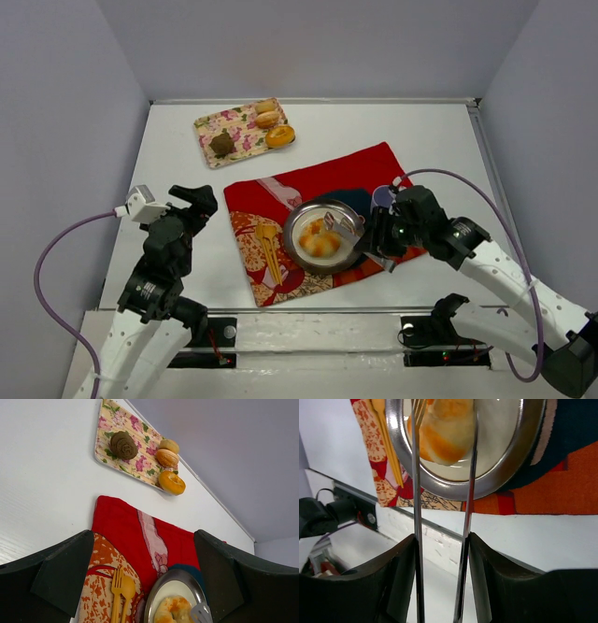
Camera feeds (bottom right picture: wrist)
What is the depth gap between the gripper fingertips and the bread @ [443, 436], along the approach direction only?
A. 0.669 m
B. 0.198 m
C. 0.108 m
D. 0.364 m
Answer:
C.
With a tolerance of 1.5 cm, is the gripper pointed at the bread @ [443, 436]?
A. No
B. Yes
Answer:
A.
